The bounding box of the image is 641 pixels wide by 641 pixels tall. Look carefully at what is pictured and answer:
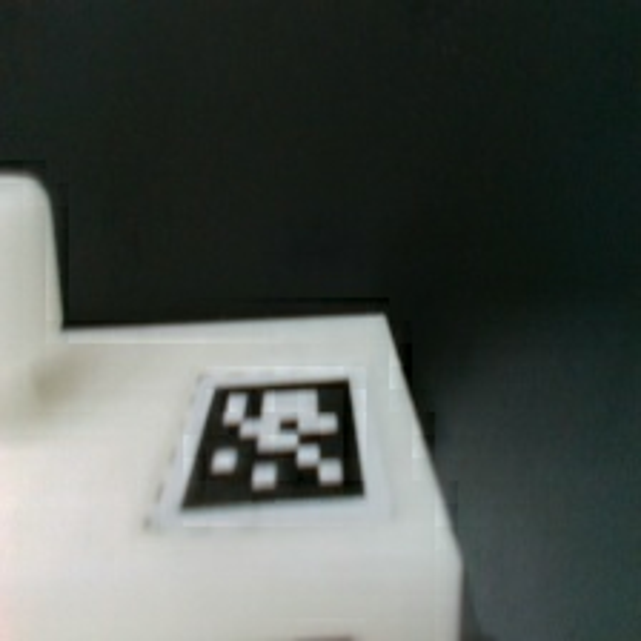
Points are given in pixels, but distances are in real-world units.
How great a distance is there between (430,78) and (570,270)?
34 mm

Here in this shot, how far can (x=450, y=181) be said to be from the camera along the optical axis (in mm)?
83

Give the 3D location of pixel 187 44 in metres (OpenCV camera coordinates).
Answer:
(-0.024, -0.026, 0.078)

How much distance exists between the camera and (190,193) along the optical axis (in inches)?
3.22

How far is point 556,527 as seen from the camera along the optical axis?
95 mm

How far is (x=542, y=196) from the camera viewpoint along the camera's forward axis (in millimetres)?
84

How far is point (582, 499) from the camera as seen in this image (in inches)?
3.72

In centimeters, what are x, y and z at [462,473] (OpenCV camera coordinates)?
(2.8, 1.8, 9.3)

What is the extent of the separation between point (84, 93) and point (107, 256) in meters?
0.016

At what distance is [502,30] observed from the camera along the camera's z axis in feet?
0.258

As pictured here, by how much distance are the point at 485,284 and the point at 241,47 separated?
2.00 inches

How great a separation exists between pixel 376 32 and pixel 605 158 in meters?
0.044

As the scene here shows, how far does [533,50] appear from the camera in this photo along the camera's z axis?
0.079m

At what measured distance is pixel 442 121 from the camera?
8.1cm

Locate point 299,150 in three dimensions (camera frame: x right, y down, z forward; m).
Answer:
(-0.005, -0.017, 0.081)

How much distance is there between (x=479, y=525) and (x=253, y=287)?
5.4cm

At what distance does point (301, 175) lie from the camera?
82 mm

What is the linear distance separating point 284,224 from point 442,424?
39mm
